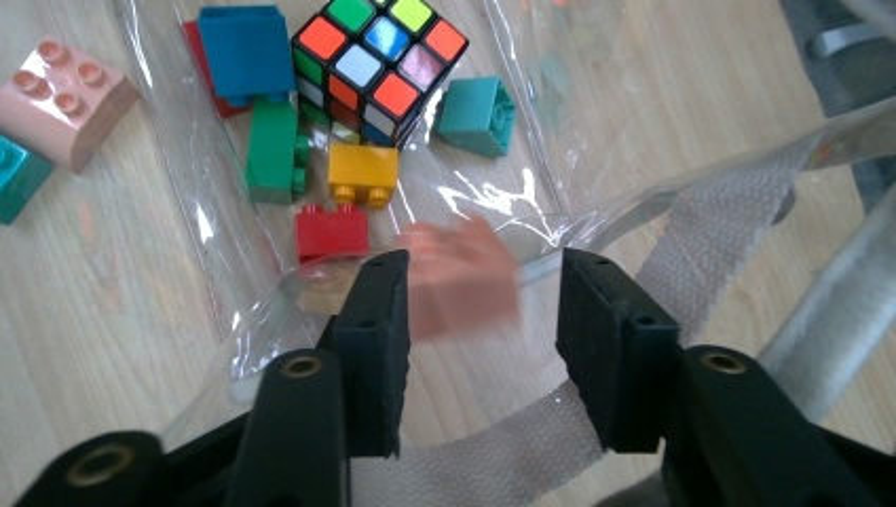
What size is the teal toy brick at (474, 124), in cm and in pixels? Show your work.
Physical size: about 3.8 cm
Edges: (468, 151), (486, 79)
Apparent size = sqrt((486 - 468)^2 + (151 - 79)^2) = 74 px
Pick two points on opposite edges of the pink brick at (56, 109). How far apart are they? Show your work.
Physical size: about 4.5 cm
Edges: (28, 146), (94, 60)
Apparent size = sqrt((94 - 28)^2 + (146 - 60)^2) = 108 px
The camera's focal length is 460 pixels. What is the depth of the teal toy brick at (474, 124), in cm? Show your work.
Depth = focal length * physical size / apparent size = 460 * 3.8 / 74 = 23.6 cm
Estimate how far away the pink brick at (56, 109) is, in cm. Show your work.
Depth = focal length * physical size / apparent size = 460 * 4.5 / 108 = 19.2 cm
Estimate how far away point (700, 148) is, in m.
0.312
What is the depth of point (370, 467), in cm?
8.0
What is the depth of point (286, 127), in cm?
20.5
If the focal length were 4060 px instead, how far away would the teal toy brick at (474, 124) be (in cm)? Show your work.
Depth = focal length * physical size / apparent size = 4060 * 3.8 / 74 = 208.5 cm
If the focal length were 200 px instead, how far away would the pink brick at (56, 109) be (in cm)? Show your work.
Depth = focal length * physical size / apparent size = 200 * 4.5 / 108 = 8.3 cm
